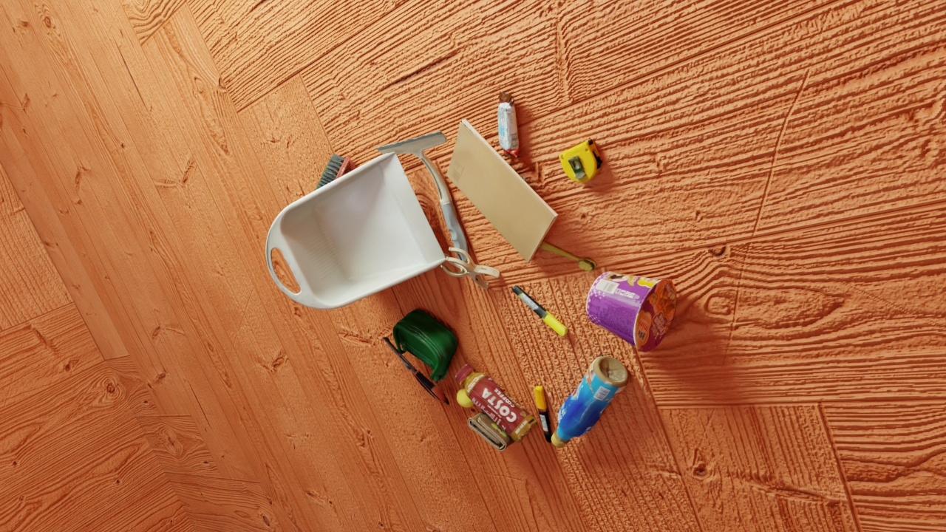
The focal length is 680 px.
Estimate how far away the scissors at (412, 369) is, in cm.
135.4
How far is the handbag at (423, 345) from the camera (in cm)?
135.2
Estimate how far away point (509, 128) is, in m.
1.040
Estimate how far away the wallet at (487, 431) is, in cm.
129.7
